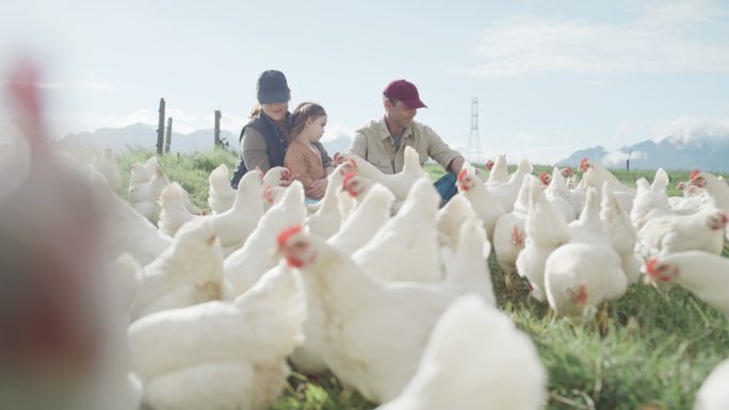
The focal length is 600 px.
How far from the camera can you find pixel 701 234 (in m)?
3.74

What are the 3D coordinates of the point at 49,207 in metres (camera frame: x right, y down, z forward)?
(-0.71, 0.00, 1.35)

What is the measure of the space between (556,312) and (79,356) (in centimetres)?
228

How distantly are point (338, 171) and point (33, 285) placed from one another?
298 cm

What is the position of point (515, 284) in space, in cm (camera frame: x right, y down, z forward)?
(103, 55, 409)

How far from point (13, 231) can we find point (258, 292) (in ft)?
3.17

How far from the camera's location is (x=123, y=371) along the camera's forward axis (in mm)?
1811

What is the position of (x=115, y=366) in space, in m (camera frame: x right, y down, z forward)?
(-0.74, 0.48, 1.76)

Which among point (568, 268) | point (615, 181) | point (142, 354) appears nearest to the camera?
point (142, 354)

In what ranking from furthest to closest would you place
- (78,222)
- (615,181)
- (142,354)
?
1. (615,181)
2. (142,354)
3. (78,222)

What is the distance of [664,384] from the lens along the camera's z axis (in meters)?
2.07

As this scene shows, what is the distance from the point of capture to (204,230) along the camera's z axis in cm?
262

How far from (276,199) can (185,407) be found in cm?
242

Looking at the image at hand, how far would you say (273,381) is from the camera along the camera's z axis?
218 centimetres

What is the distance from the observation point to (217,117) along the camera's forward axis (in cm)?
1625

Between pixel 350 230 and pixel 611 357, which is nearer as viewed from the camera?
pixel 611 357

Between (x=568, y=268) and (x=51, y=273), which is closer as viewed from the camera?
(x=51, y=273)

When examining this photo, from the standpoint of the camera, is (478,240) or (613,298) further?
(613,298)

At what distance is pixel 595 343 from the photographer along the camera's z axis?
233 centimetres

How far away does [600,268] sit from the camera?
2.93 metres

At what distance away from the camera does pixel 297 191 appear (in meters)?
3.42

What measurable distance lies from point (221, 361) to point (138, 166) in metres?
4.86

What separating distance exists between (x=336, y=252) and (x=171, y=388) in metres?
0.74
